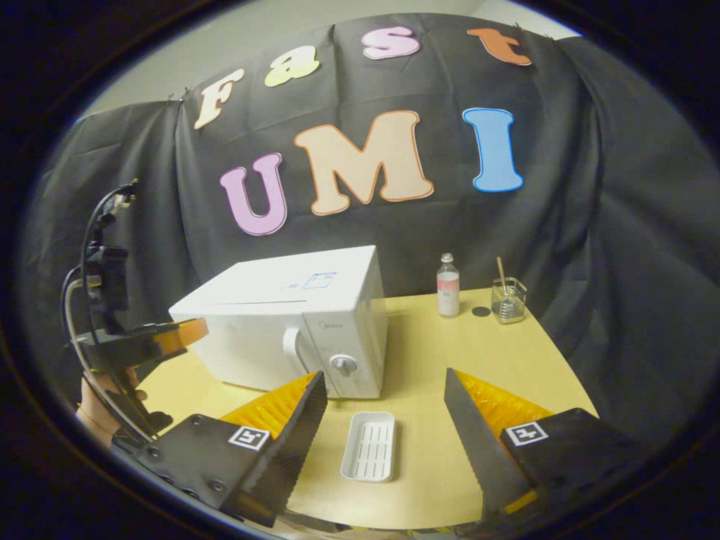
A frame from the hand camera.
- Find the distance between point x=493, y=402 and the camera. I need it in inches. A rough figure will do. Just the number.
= 3
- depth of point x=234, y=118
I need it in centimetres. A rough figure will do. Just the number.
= 61
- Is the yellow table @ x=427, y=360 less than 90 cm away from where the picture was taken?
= Yes.
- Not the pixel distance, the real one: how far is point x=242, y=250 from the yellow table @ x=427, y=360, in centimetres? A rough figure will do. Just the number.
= 76
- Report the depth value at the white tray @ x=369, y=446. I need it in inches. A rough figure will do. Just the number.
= 11
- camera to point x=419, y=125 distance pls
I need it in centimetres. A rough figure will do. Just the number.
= 53
